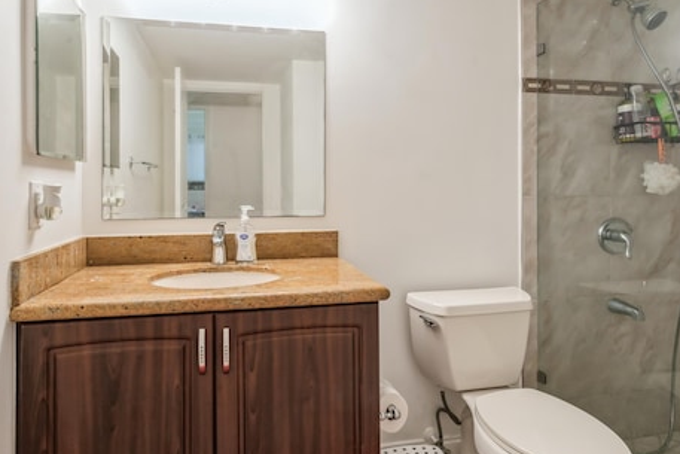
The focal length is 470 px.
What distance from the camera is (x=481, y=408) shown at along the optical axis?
1.66 meters

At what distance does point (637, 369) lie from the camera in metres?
1.94

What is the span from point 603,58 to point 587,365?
1294 millimetres

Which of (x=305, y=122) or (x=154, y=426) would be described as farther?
(x=305, y=122)

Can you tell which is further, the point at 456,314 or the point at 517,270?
the point at 517,270

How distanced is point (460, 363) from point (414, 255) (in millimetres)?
466

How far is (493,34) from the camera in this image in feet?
6.69

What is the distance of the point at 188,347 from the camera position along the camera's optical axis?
124 centimetres

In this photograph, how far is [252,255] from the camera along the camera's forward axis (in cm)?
175

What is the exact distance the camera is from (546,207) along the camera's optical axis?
6.98 feet

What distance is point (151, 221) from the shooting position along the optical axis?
1762mm

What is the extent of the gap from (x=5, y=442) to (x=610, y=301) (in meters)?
2.13

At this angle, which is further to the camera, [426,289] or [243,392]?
[426,289]

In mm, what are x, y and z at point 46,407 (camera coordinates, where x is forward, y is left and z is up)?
(1176, 736, -448)

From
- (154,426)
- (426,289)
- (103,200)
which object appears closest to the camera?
(154,426)

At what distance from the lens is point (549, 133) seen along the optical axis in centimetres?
209

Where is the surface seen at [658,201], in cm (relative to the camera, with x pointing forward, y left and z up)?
(186, -124, 10)

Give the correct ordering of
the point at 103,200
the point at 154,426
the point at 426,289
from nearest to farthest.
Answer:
the point at 154,426 → the point at 103,200 → the point at 426,289

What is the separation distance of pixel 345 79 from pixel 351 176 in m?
0.40

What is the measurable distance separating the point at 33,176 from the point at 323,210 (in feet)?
3.34

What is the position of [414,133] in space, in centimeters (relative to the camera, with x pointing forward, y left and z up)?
(198, -32, 40)

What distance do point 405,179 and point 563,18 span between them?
995mm

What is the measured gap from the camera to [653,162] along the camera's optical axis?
6.05ft
